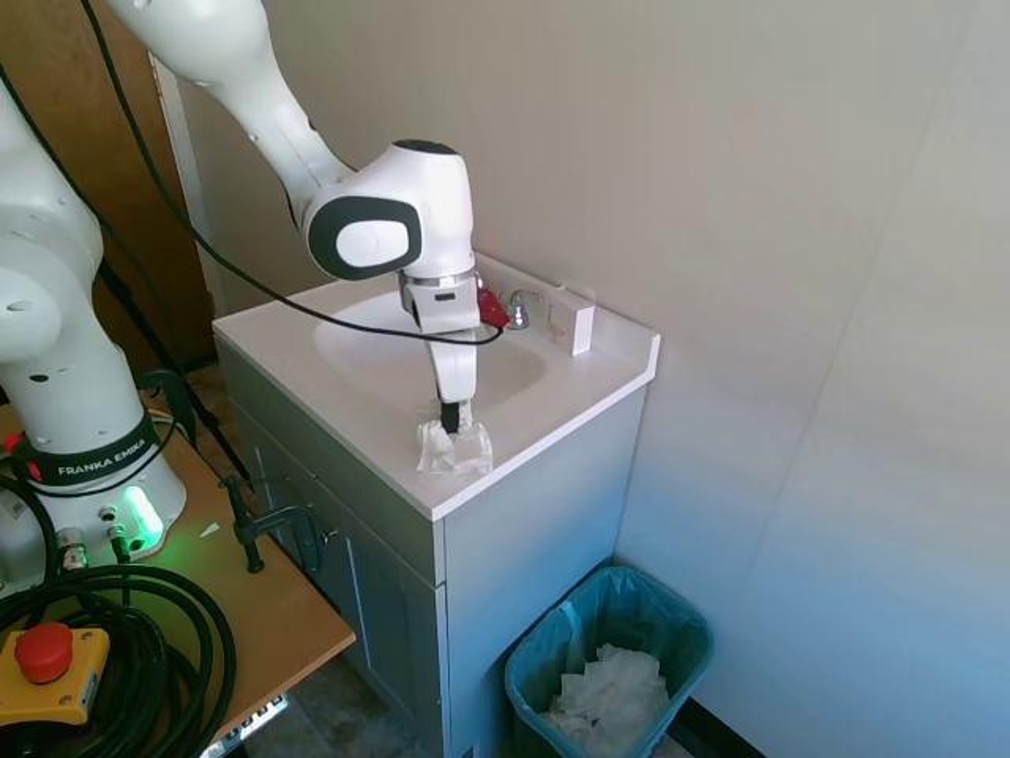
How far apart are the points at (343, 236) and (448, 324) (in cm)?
13.5
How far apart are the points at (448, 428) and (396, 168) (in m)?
0.32
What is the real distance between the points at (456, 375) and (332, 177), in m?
0.24
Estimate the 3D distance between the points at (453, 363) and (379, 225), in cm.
15.9
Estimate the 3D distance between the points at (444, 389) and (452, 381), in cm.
1.2
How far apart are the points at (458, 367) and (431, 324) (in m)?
0.05
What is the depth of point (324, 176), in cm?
66.2
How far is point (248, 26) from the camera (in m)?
0.50
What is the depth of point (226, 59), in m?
0.51
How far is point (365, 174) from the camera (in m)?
0.61
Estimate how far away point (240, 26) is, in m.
0.49
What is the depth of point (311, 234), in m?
0.60
